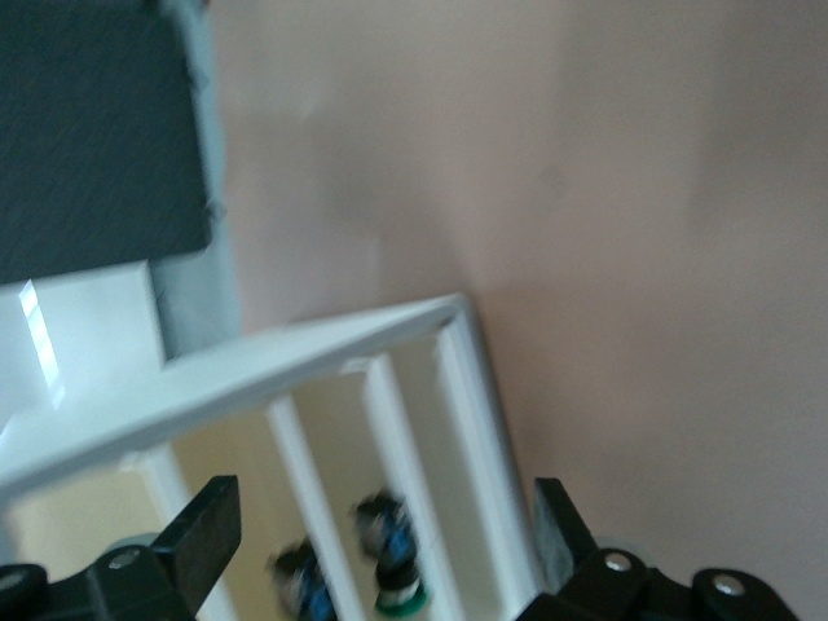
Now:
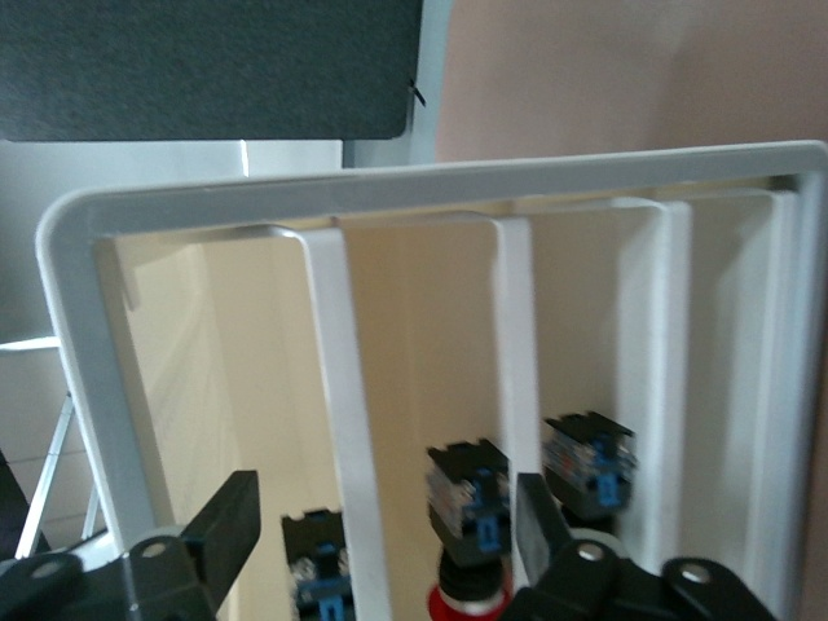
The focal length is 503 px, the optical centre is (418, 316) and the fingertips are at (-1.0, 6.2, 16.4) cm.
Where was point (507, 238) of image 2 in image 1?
[277, 414]
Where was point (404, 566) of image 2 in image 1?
out of view
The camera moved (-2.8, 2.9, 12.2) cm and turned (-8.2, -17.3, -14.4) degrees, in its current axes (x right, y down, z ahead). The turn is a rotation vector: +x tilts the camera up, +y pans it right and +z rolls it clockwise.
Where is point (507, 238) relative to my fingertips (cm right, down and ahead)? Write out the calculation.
Match in image 1: (277, 414)
Lens distortion: small
Corrected for the turn = (277, 414) rotated by (8.2, 17.3, 14.4) degrees = (422, 321)
Parallax in x = 422 - 507 = -85 px
Pixels from centre = 422 - 418 = 4 px
Depth = (focal length × move right - pixels from centre × move ahead) / parallax = (503 × (-2.8) - 4 × 12.2) / (-85) = (-1408.4 - 48.8) / (-85) = -1457.2 / (-85) = 17.1 cm
Right of the camera = (x - centre x) × depth / focal length = (507 - 418) × 17.1 / 503 = 3.0 cm
Down from the camera = (y - centre y) × depth / focal length = (238 - 316) × 17.1 / 503 = -2.7 cm
Offset = (right, down, depth) - fingertips = (3.0, -2.7, 17.1) - (-1.0, 6.2, 16.4) = (4.0, -8.9, 0.7) cm
Would closing now pinch that exact spot? no
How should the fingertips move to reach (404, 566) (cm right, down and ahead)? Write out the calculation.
Match in image 1: out of view, so can't triangulate
Depth by eye ≈ 23.7 cm
Right of the camera = (x - centre x) × depth / focal length = (404 - 418) × 23.7 / 503 = -0.7 cm
Down from the camera = (y - centre y) × depth / focal length = (566 - 316) × 23.7 / 503 = 11.8 cm
Offset = (right, down, depth) - fingertips = (-0.7, 11.8, 23.7) - (-1.0, 6.2, 16.4) = (0.3, 5.6, 7.3) cm
Would closing now pinch that exact spot? no
